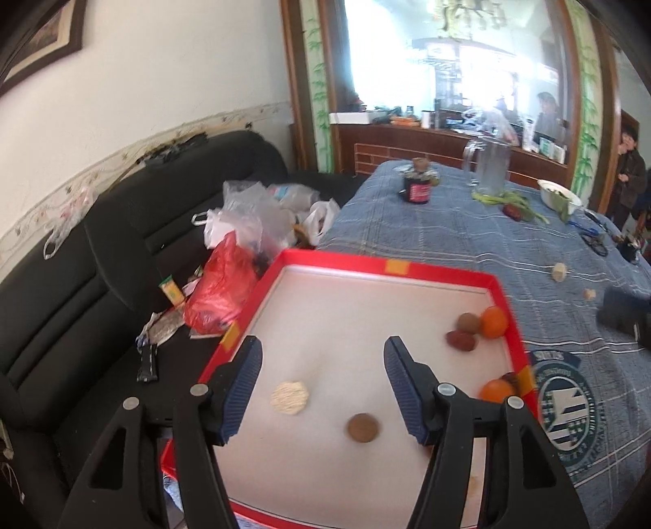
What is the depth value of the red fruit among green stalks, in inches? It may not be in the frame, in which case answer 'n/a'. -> 15.4 inches.
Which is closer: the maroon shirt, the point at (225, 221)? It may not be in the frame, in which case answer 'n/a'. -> n/a
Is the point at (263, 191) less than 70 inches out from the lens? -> Yep.
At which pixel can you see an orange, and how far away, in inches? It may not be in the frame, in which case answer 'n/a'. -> (494, 322), 7.7 inches
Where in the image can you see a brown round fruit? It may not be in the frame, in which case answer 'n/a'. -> (363, 427)
